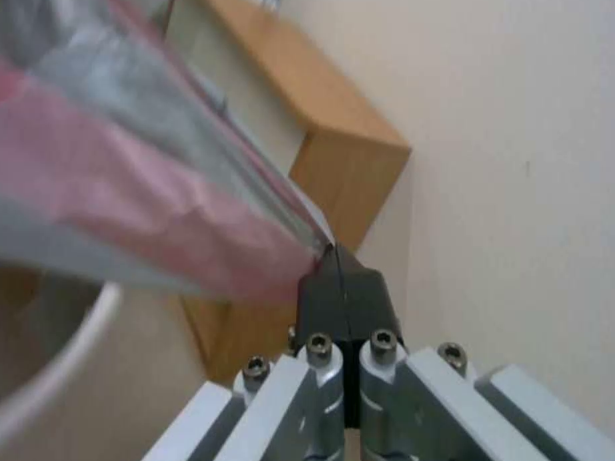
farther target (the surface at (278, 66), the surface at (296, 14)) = the surface at (296, 14)
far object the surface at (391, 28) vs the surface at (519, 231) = the surface at (391, 28)
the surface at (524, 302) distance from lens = 0.552 m
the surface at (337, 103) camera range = 0.522 m
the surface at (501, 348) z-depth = 0.578 m
